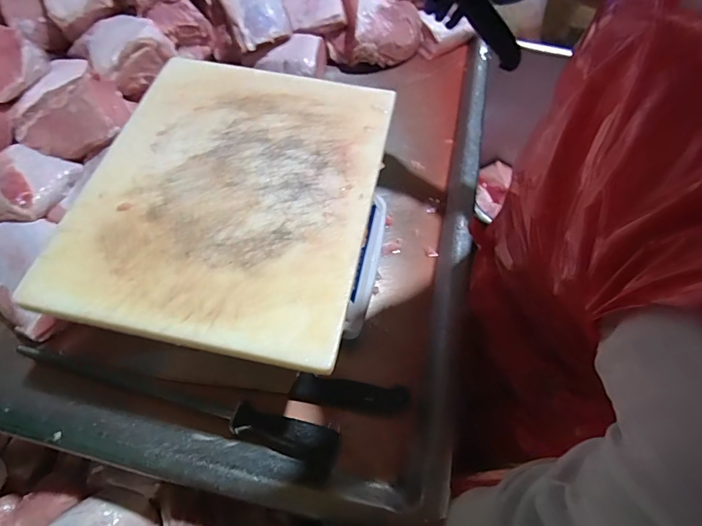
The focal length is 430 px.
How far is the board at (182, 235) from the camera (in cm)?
46.6
